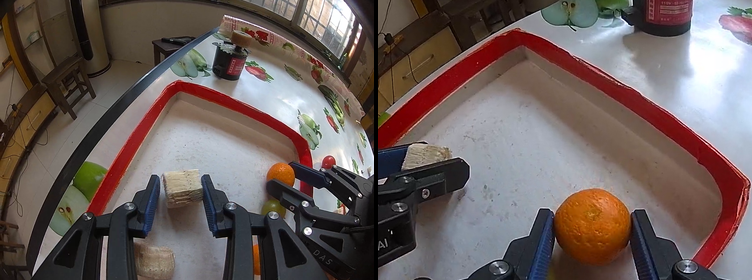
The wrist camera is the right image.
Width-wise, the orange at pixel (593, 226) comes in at 0.03 metres.
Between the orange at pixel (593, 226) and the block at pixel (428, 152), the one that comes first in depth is the orange.
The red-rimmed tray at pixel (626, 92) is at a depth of 0.15 metres.
